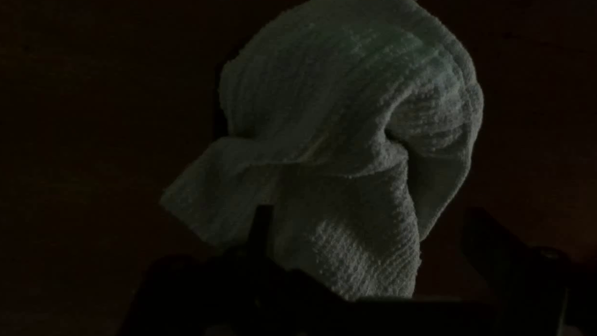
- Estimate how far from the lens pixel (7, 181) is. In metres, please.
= 0.345
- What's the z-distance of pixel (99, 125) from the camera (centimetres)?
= 32.3
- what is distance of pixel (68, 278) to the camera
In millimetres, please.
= 402
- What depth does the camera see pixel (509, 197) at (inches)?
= 14.7
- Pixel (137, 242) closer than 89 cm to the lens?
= Yes
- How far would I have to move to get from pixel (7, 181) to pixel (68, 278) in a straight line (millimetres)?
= 127
